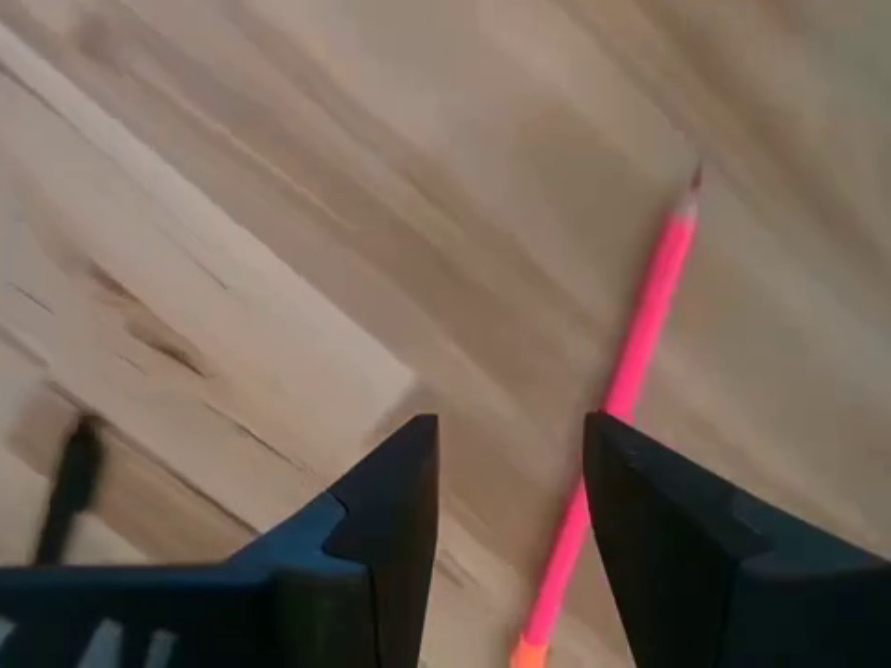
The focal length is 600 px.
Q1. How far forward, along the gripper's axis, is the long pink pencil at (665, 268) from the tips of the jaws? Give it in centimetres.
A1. 6.7 cm.

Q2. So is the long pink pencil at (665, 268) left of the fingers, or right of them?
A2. Right.

